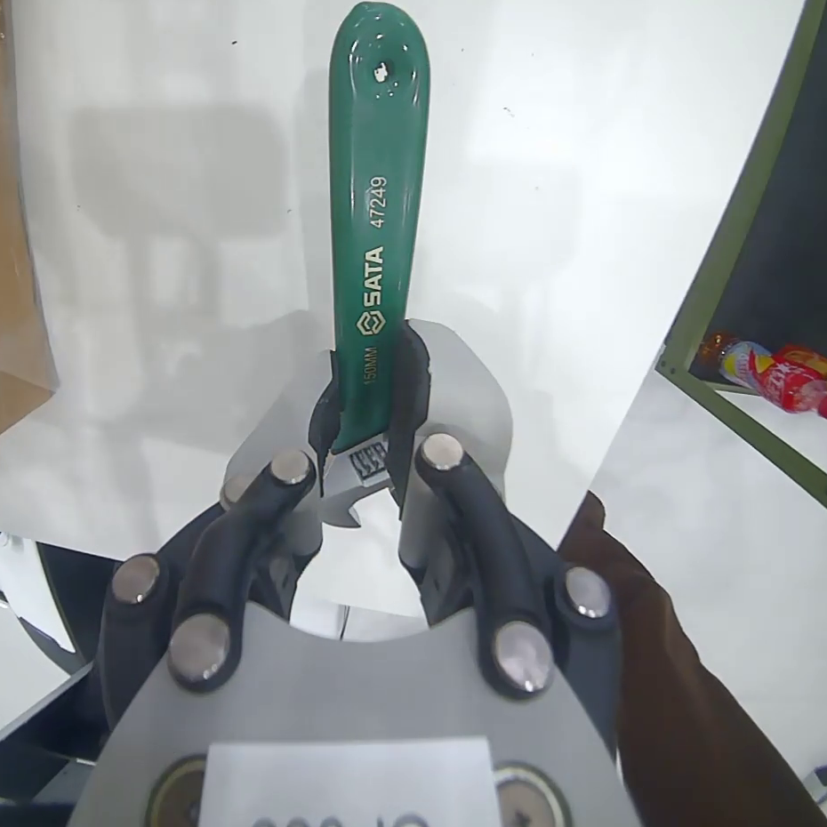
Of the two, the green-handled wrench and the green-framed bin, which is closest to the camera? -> green-handled wrench
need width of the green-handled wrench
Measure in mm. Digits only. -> 21
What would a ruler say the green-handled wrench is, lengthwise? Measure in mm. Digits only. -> 111
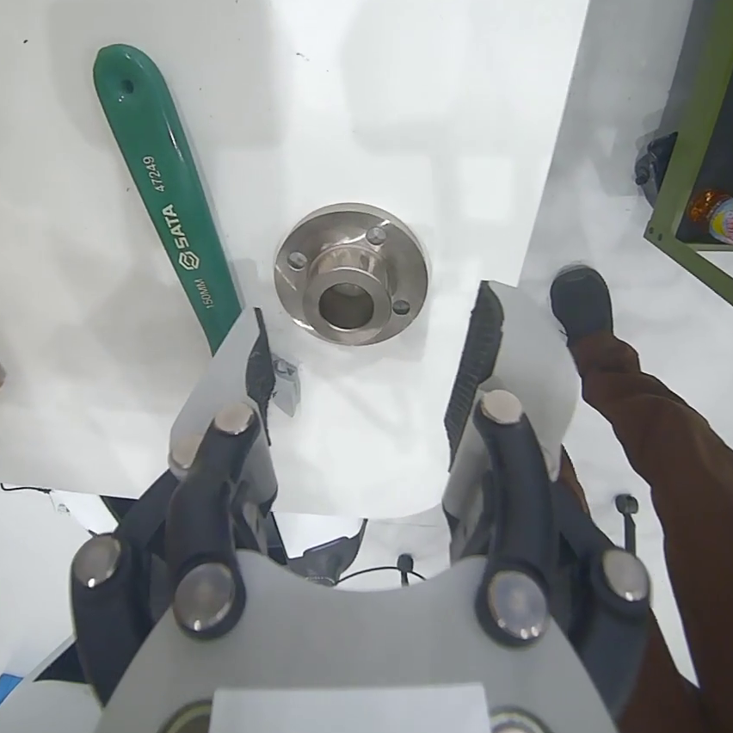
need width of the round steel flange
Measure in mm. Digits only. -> 56
